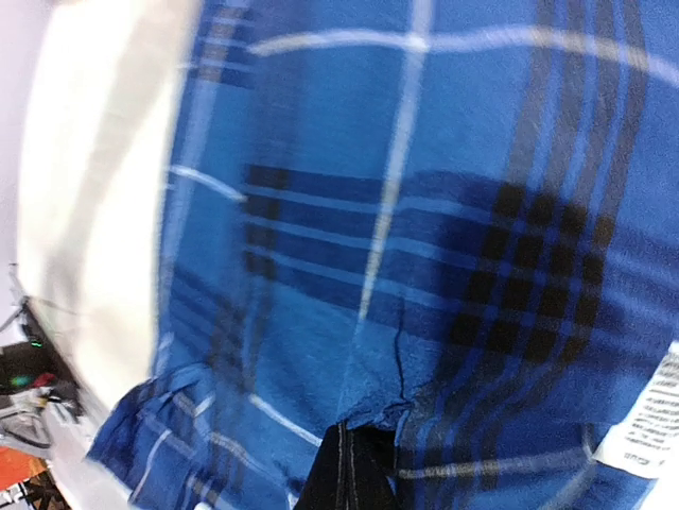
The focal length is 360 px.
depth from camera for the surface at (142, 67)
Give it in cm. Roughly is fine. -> 20 centimeters.
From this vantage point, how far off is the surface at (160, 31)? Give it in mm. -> 190 millimeters.
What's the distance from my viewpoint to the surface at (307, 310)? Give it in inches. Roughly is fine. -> 5 inches.
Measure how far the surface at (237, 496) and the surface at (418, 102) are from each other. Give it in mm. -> 200 millimeters.
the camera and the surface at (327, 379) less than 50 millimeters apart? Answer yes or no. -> No.
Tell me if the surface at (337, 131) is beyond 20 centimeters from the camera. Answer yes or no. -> No.
